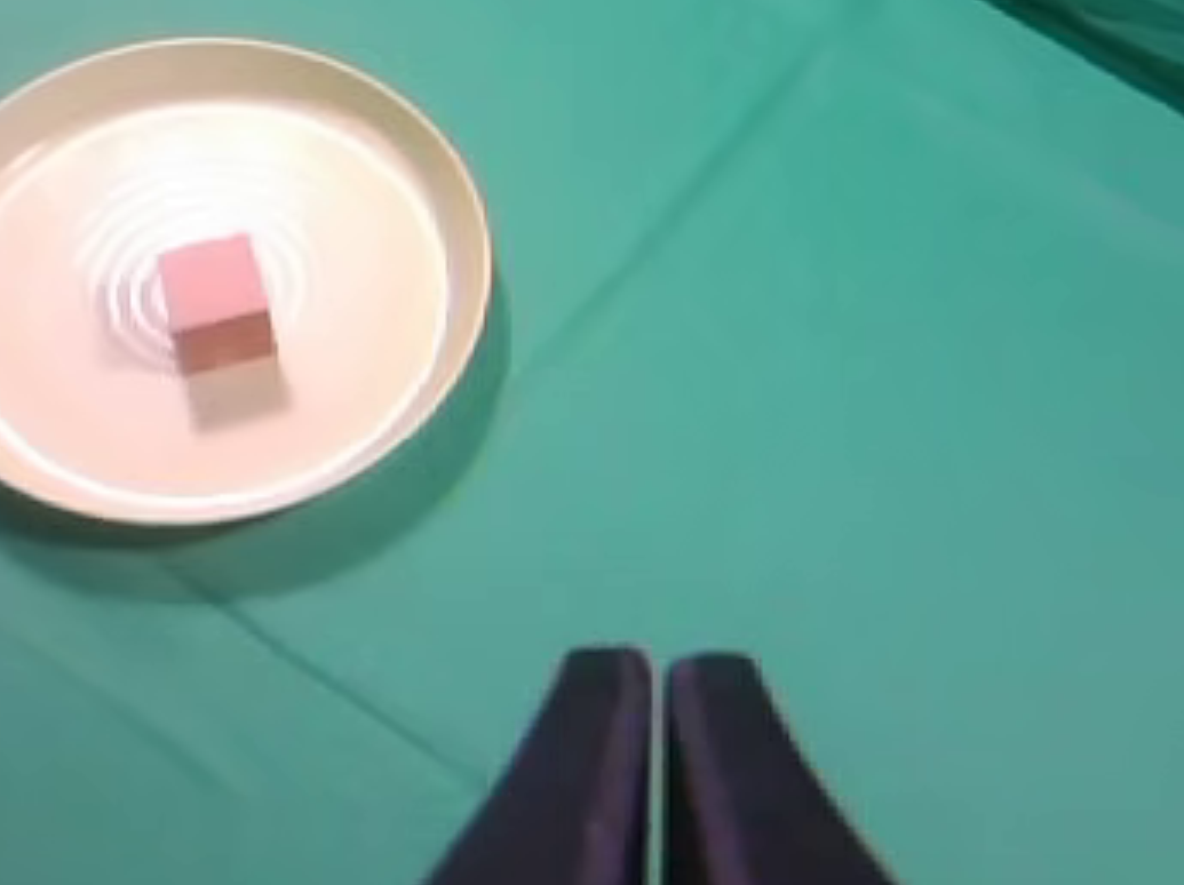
the yellow plate depth estimate (centimetres):
59.1
the cube grip opening (centimetres):
3.0
direct distance the yellow plate at (145, 149)–the cube at (214, 279) (centimetres):
8.5
camera depth of the cube (centimetres):
53.1
